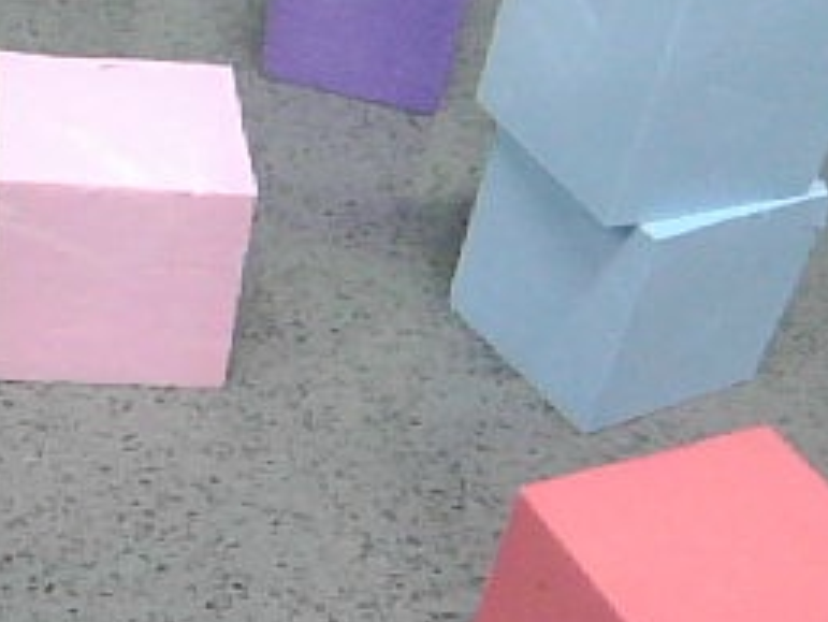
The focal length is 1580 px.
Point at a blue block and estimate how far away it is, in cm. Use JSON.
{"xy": [636, 320], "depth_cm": 37.9}
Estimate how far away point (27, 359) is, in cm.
38.9
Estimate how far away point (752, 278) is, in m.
0.393
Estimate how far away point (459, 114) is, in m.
0.519
